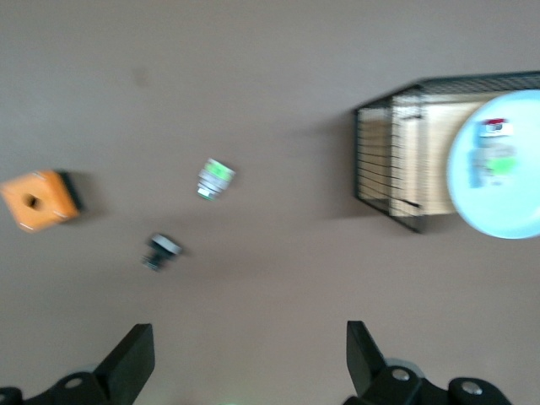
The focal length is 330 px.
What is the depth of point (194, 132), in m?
0.56
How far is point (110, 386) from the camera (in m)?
0.11
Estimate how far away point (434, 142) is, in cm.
41.3
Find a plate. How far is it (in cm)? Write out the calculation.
Pixel: (501, 208)
Edges: (493, 99), (493, 235)
Span in pixels = 235 - 99 = 136 px
Real span ≈ 17.2 cm
Depth = focal length * real span / span in pixels = 330 * 17.2 / 136 = 41.7 cm
